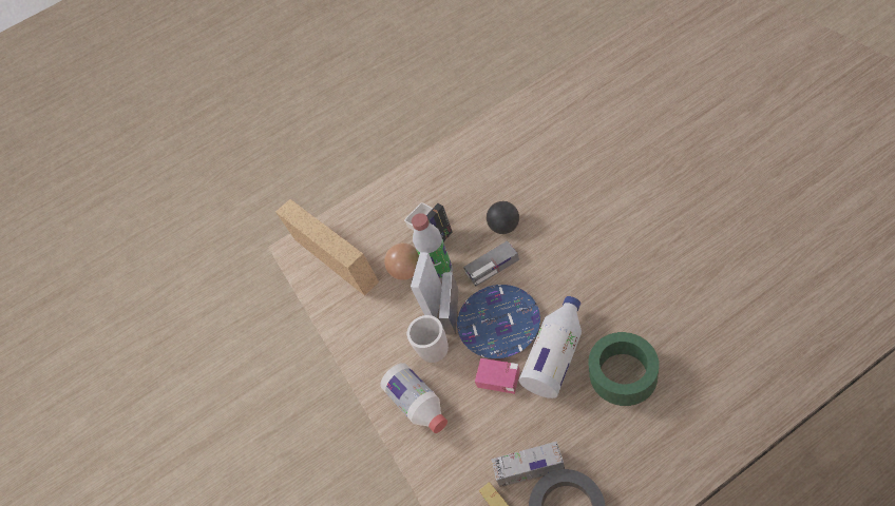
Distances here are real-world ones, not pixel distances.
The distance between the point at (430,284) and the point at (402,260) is 9.2 centimetres.
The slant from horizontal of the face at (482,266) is 1 deg.
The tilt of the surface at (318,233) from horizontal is 0 deg.
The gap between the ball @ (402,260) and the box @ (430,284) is 4.1 centimetres.
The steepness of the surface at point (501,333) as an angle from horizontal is 0 deg.
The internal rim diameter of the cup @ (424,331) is 5.5 centimetres.
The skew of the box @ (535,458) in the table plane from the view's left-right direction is 11 deg.
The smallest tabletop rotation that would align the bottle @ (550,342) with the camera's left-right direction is 65 deg.
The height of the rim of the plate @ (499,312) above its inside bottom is 1.0 centimetres.
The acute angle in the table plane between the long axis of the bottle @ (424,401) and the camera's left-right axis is 49 deg.
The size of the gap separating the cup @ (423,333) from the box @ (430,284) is 2.3 centimetres.
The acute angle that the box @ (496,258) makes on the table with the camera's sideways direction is 29 deg.
